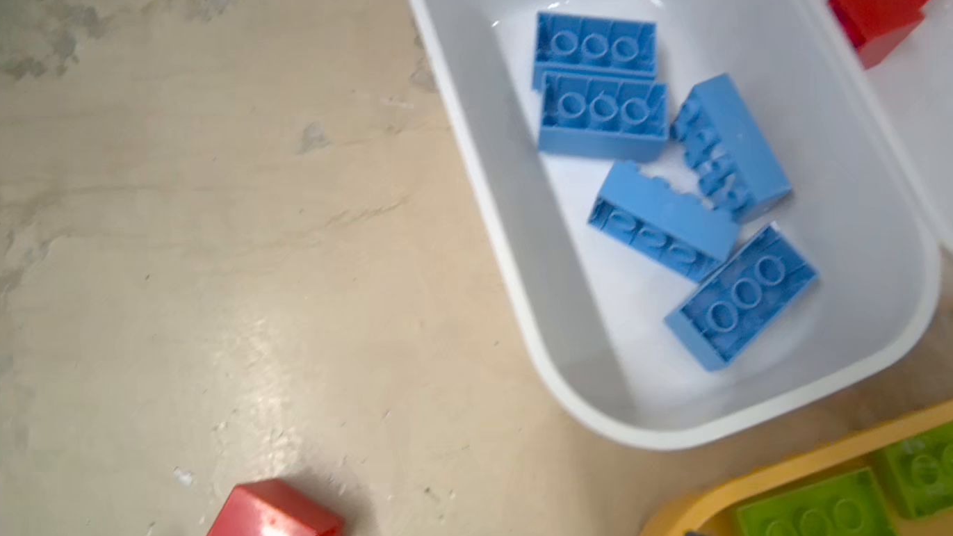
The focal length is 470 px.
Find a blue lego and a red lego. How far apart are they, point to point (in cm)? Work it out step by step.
Blue lego: pixel (744, 295), depth ≈ 21.8 cm
Red lego: pixel (272, 526), depth ≈ 18.1 cm
Offset in the image plane ≈ 21.7 cm
Depth offset = 21.8 − 18.1 = 3.7 cm
Distance = √(offset in the image plane² + depth offset²) = √(21.7² + 3.7²) = 22.0 cm
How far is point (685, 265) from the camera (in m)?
0.23
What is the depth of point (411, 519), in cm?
21.0
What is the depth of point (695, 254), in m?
0.22
